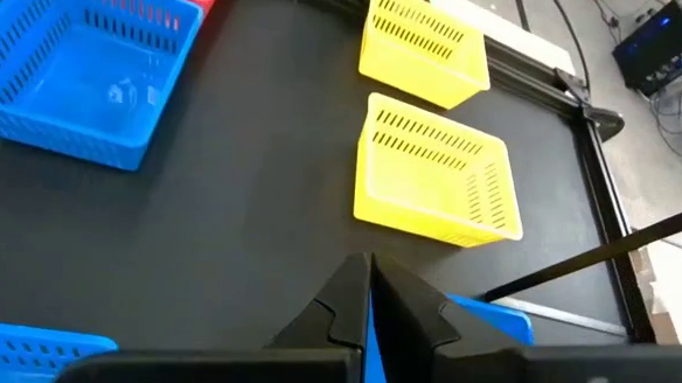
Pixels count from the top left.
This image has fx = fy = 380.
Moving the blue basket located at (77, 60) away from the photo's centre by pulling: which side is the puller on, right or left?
Left.
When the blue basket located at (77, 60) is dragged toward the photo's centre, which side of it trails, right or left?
Left.
